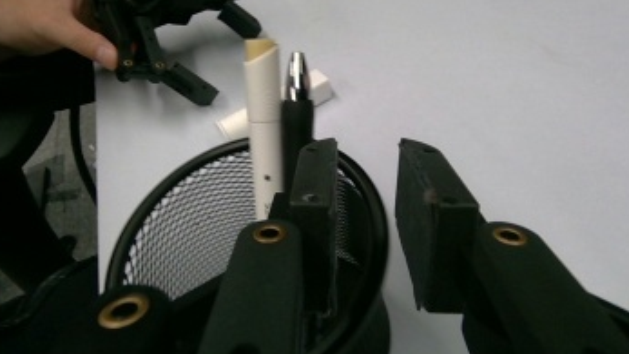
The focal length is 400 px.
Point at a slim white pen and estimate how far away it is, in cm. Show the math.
Location: (261, 51)
Opposite edges: (249, 128), (280, 128)
Size in the image = 280 - 249 = 31 px
Actual size ~ 1.1 cm
Depth = focal length * actual size / size in the image = 400 * 1.1 / 31 = 14.2 cm
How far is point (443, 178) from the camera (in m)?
0.079
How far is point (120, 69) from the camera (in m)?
0.287
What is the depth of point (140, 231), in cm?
13.8
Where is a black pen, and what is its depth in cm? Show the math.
Location: (298, 117)
Opposite edges: (281, 122), (312, 122)
Size in the image = 312 - 281 = 31 px
Actual size ~ 1.0 cm
Depth = focal length * actual size / size in the image = 400 * 1.0 / 31 = 12.9 cm
